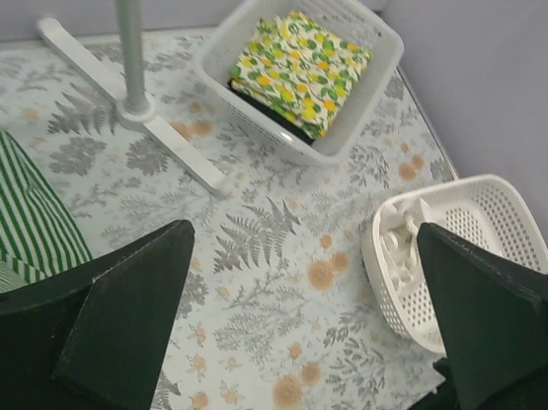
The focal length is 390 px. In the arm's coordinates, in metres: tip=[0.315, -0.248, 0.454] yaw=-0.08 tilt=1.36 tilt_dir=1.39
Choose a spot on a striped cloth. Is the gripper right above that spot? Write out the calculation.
Striped cloth: at (42, 243)
Going straight down, the gripper lands at: (172, 332)
Offset right in the image ≈ -0.162 m
Offset up in the image ≈ 0.085 m
Image right, in the arm's axes = (cos(yaw), sin(yaw)) = (cos(-0.08), sin(-0.08)) = (0.997, -0.080)
Image up, in the arm's axes = (-sin(yaw), cos(yaw)) = (0.080, 0.997)
Move = offset right · image right + offset up · image up = -0.162 · (0.997, -0.080) + 0.085 · (0.080, 0.997) = (-0.155, 0.098) m
New position = tip + move = (0.315, -0.248) + (-0.155, 0.098) = (0.160, -0.150) m
Length of the move = √((-0.155)² + 0.098²) = 0.183 m
Lined up (within 0.02 m)? 0.183 ≥ 0.02, so no
